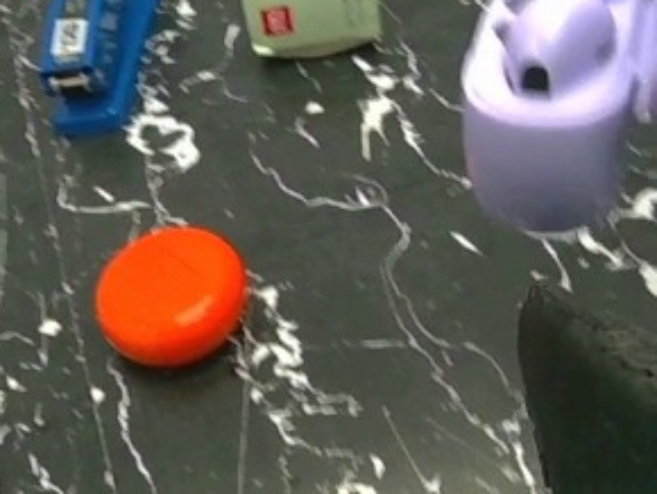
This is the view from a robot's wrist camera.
the spot at column 374, row 316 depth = 28.5 centimetres
camera-to-spot at column 490, row 114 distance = 11.1 centimetres
the spot at column 98, row 381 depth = 28.2 centimetres
nearer of the spot at column 646, row 200 and the spot at column 193, row 73 = the spot at column 646, row 200
